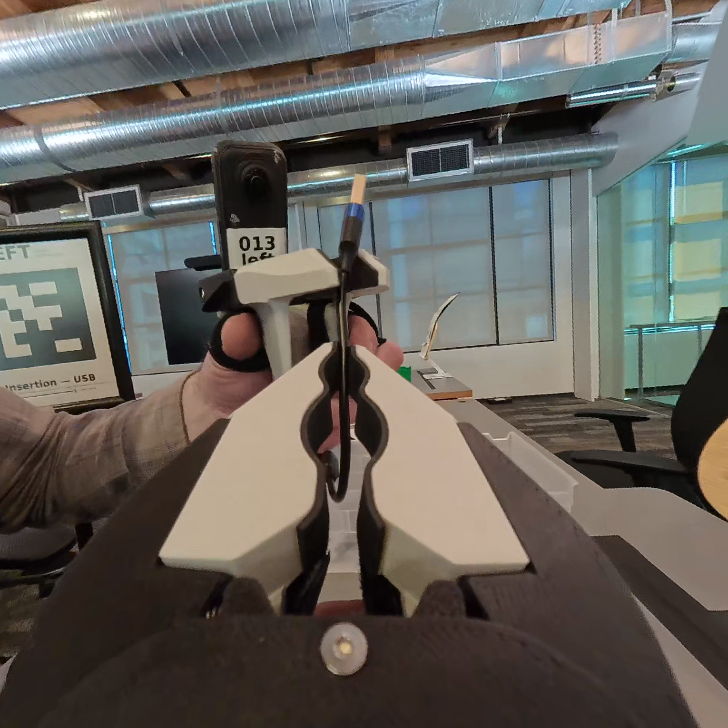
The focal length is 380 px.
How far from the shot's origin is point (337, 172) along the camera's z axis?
443.5 centimetres

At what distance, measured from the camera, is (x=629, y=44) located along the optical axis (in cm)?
292.1

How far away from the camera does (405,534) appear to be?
6.7cm

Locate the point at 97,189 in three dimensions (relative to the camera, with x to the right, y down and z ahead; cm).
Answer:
(-316.3, -203.4, 446.0)

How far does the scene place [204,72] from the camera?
8.328ft

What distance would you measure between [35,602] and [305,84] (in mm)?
3532

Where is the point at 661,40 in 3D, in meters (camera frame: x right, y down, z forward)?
(2.020, -2.201, 2.918)

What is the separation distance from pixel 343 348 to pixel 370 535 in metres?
0.068

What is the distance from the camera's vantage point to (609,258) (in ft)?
15.809

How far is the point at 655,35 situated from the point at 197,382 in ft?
13.300

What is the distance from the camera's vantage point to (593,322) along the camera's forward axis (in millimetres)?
4801

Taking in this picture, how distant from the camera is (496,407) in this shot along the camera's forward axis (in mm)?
4889

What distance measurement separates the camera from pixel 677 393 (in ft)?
14.868

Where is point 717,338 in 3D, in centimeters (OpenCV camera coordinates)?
(103.2, -6.6, 120.5)

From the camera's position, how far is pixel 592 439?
10.664 ft

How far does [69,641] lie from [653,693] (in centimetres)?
7.9

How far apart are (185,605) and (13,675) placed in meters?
0.021

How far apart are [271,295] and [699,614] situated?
1.458 feet
